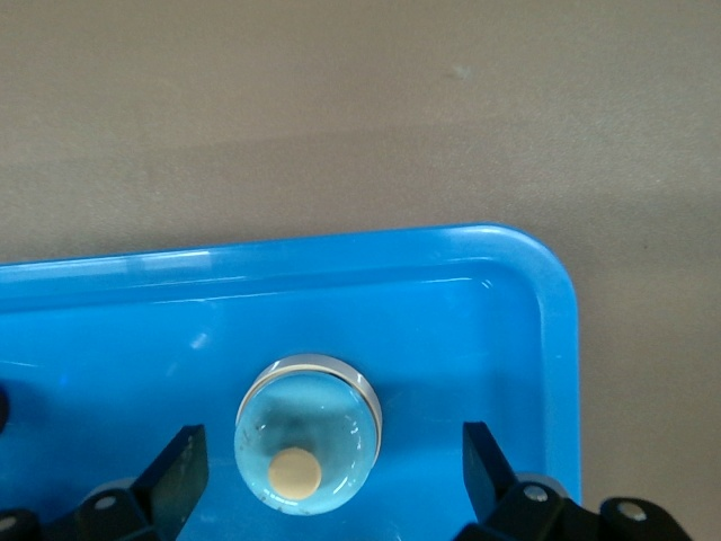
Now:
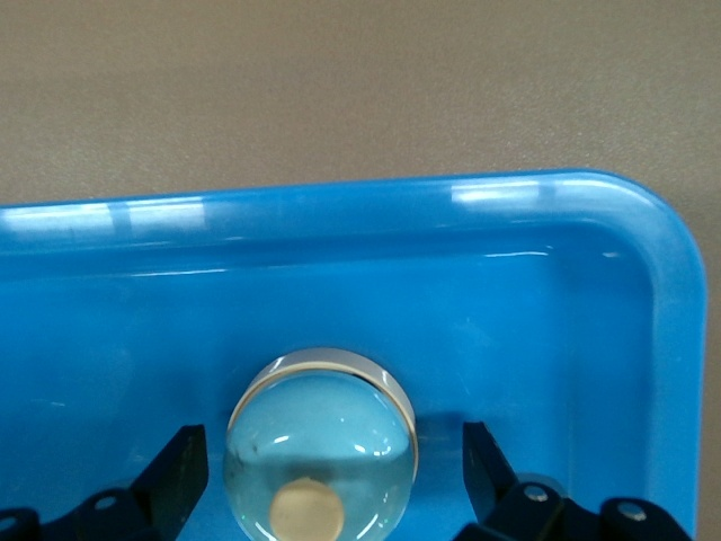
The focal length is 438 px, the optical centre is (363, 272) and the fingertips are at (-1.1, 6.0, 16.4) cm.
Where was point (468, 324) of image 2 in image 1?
[415, 333]
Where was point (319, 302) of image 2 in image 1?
[305, 319]
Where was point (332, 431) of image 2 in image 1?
[314, 415]
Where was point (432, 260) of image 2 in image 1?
[388, 286]
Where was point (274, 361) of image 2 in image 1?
[273, 363]
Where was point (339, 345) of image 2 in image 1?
[322, 351]
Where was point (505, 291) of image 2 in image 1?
[443, 308]
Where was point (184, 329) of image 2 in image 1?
[204, 342]
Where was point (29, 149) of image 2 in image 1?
[83, 208]
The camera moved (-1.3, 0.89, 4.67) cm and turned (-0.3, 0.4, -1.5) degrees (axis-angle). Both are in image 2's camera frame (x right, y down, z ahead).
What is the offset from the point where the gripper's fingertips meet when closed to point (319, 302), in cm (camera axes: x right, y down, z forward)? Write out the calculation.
In image 1: (305, 319)
Lens distortion: small
Without the rotation = (305, 319) rotated by (0.3, -0.4, 1.5) degrees = (301, 315)
Shift in x = 301 - 319 = -18 px
Pixels from centre = 301 - 363 = -62 px
Depth = (focal length · move right - pixels from centre · move ahead) / shift = (438 · (-1.3) - (-62) · 4.67) / (-18) = (-569.4 - (-289.54)) / (-18) = -279.86 / (-18) = 15.5 cm
Right of the camera = (x - centre x) · depth / focal length = (319 - 363) · 15.5 / 438 = -1.6 cm
Down from the camera = (y - centre y) · depth / focal length = (302 - 272) · 15.5 / 438 = 1.1 cm
Offset = (right, down, depth) - fingertips = (-1.6, 1.1, 15.5) - (-1.1, 6.0, 16.4) = (-0.5, -4.9, -0.9) cm
Is that point where the fingertips would close? no
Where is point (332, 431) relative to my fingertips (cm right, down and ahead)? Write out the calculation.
In image 1: (314, 415)
Lens distortion: small
Without the rotation = (314, 415) rotated by (0.3, -0.4, 1.5) degrees = (307, 411)
Shift in x = 307 - 332 = -25 px
Pixels from centre = 307 - 363 = -56 px
Depth = (focal length · move right - pixels from centre · move ahead) / shift = (438 · (-1.3) - (-56) · 4.67) / (-25) = (-569.4 - (-261.52)) / (-25) = -307.88 / (-25) = 12.3 cm
Right of the camera = (x - centre x) · depth / focal length = (332 - 363) · 12.3 / 438 = -0.9 cm
Down from the camera = (y - centre y) · depth / focal length = (431 - 272) · 12.3 / 438 = 4.5 cm
Offset = (right, down, depth) - fingertips = (-0.9, 4.5, 12.3) - (-1.1, 6.0, 16.4) = (0.2, -1.5, -4.1) cm
Is that point where the fingertips would close? no
